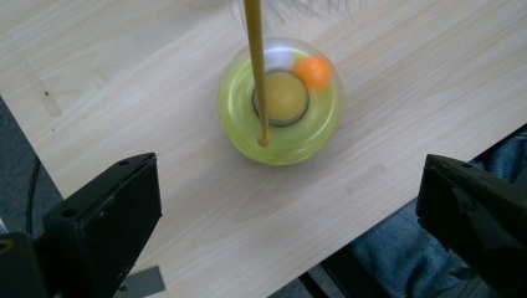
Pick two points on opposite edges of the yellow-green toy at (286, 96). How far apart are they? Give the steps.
Actual size ≈ 3.5 cm
Opposite edges: (286, 71), (286, 124)
Apparent size = 124 − 71 = 53 px
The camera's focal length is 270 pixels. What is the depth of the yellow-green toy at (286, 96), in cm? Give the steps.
Distance from the camera = focal length × actual size / apparent size = 270 × 3.5 / 53 = 17.8 cm
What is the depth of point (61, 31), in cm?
23.6
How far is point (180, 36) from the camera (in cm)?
23.6
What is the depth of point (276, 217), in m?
0.229
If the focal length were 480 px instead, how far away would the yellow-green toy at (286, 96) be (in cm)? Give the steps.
Distance from the camera = focal length × actual size / apparent size = 480 × 3.5 / 53 = 31.7 cm
